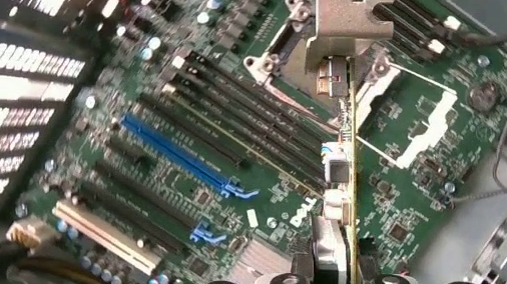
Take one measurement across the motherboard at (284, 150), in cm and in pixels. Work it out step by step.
Actual span ≈ 28.5 cm
Edges: (118, 35), (422, 246)
Apparent span = √((422 − 118)² + (246 − 35)²) = 370 px
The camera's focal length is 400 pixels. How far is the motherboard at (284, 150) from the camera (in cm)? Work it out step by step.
Depth = focal length × actual span / apparent span = 400 × 28.5 / 370 = 30.8 cm
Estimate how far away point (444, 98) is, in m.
0.26
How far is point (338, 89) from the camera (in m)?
0.14
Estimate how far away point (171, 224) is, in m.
0.30
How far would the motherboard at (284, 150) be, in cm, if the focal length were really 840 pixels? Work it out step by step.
Depth = focal length × actual span / apparent span = 840 × 28.5 / 370 = 64.7 cm
